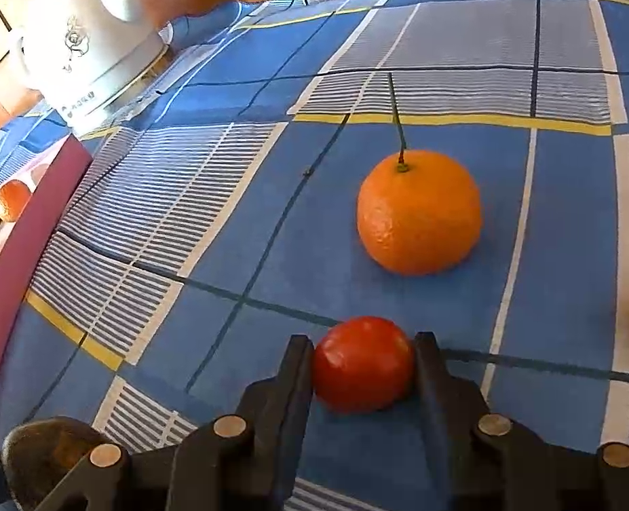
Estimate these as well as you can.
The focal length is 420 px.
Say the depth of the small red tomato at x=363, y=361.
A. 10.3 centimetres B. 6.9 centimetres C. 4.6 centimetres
A
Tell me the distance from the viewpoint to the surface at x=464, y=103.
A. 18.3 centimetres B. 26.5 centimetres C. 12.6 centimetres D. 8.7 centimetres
A
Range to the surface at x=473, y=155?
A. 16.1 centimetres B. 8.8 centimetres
A
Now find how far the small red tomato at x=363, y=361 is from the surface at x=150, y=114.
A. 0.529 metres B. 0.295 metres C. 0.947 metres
B
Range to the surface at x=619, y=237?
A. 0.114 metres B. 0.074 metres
A
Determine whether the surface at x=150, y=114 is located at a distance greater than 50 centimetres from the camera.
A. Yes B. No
B
